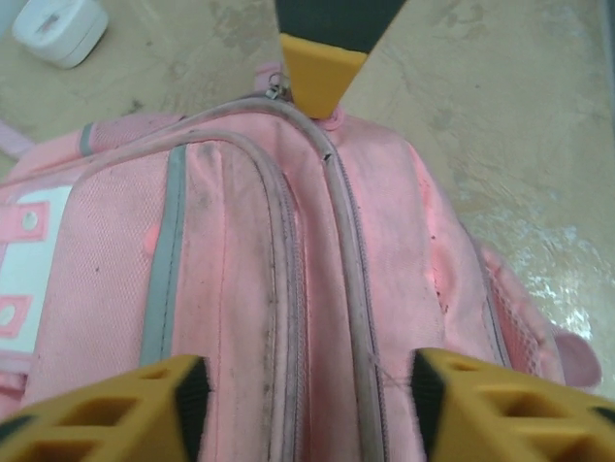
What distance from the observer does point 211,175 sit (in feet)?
0.565

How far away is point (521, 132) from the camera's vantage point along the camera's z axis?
29.5 cm

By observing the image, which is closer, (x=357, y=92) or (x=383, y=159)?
(x=383, y=159)

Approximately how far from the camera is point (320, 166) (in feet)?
0.481

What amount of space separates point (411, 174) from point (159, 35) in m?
0.409

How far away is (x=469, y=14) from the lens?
1.167 ft

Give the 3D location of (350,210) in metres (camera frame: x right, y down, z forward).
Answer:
(0.016, -0.008, 0.140)

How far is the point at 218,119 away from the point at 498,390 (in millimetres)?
167

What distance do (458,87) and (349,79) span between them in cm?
21.1

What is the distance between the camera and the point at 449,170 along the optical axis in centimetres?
29.4

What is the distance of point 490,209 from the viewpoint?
0.903 feet

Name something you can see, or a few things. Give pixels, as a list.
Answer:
- student bag (230, 289)

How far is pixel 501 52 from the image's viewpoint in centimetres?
33.0

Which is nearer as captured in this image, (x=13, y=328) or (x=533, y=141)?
(x=13, y=328)

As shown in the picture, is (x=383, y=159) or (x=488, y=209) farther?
(x=488, y=209)

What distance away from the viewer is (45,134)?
1.331 ft

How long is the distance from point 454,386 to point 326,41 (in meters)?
0.131

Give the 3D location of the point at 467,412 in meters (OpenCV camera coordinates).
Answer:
(0.027, 0.031, 0.065)
